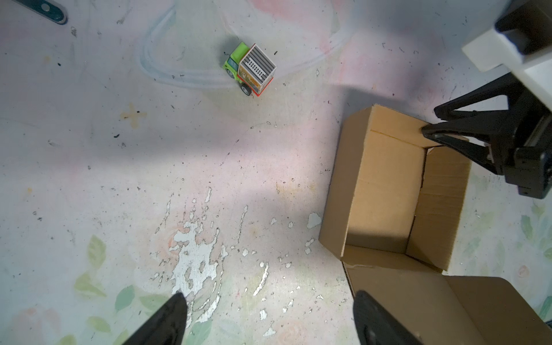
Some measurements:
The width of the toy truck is 46 mm.
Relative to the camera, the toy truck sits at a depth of 189 mm.
